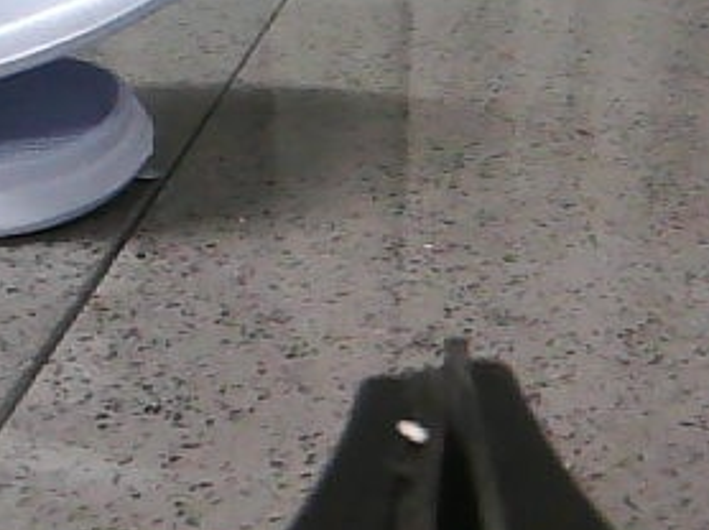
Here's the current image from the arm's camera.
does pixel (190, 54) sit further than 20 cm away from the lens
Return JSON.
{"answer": true}

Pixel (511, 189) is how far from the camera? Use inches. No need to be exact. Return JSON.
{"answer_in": 15}

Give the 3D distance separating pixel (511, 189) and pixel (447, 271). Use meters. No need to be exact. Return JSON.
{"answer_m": 0.05}

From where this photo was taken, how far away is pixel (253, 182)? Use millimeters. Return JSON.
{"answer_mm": 375}

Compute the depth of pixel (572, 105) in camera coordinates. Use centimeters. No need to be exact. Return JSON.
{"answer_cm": 43}

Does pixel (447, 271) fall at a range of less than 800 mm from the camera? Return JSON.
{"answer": true}

